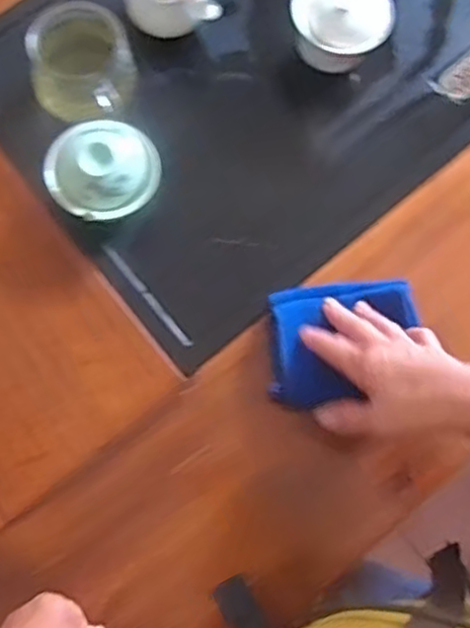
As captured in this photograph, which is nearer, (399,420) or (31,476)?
(399,420)

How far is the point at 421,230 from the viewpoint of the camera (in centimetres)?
64.5

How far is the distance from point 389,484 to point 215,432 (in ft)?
0.49

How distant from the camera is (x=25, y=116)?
65.0 centimetres

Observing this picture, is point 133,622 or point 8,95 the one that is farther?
point 8,95

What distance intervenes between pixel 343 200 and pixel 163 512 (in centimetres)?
34.7

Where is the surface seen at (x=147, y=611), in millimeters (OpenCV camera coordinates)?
(-71, 241, 576)

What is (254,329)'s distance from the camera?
0.60 m

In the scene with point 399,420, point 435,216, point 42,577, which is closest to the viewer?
point 399,420

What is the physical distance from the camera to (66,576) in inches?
22.31

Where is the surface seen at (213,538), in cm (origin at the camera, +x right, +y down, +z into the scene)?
(-1.9, 18.7, 59.3)

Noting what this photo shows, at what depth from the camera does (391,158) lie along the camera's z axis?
2.293ft

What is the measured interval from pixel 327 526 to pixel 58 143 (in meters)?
0.39

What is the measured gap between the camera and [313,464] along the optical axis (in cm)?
59.7

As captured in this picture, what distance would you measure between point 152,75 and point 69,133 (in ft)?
0.43

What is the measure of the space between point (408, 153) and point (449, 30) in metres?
0.13

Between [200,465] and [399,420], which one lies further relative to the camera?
[200,465]

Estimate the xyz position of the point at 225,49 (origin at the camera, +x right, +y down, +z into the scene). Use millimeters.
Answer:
(-10, -258, 684)

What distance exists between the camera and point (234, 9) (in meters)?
0.69

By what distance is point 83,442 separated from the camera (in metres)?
0.59

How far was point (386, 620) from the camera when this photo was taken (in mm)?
421

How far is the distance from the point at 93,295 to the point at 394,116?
335mm

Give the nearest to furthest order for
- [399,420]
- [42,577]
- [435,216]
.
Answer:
[399,420], [42,577], [435,216]
